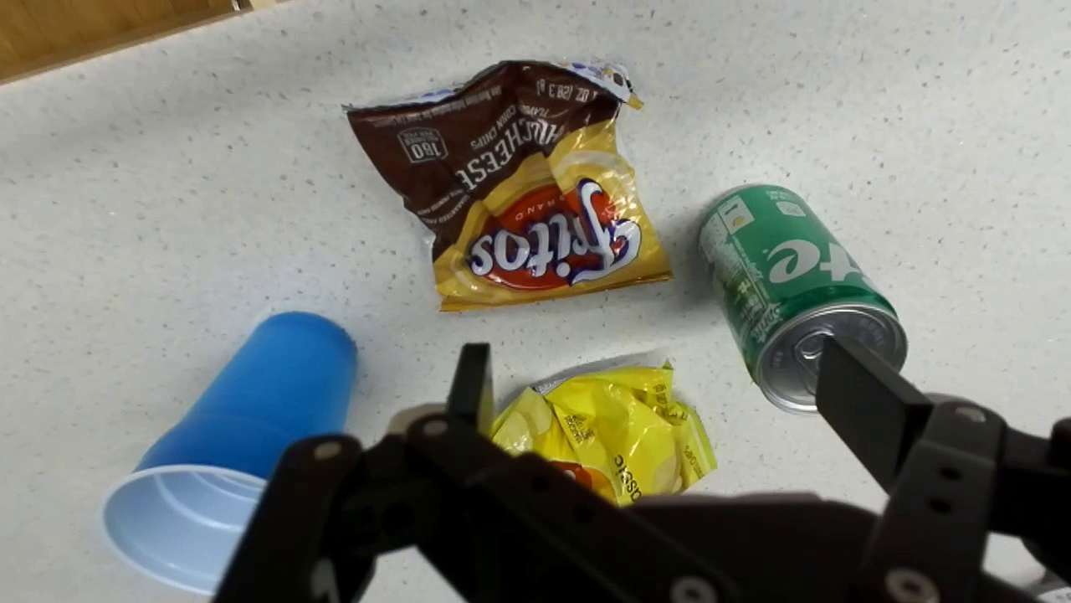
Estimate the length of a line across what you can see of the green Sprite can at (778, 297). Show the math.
Physical size ≈ 5.3 cm
Endpoints: (727, 322), (854, 261)
Size in pixels = sqrt((854 - 727)^2 + (322 - 261)^2) = 141 px
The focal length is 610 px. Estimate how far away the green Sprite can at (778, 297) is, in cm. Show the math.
Depth = focal length * physical size / size in pixels = 610 * 5.3 / 141 = 22.9 cm
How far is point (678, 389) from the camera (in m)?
0.37
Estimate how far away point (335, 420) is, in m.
0.30
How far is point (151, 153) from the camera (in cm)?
28.0
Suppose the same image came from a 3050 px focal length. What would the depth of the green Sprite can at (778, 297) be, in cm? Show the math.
Depth = focal length * physical size / size in pixels = 3050 * 5.3 / 141 = 114.6 cm
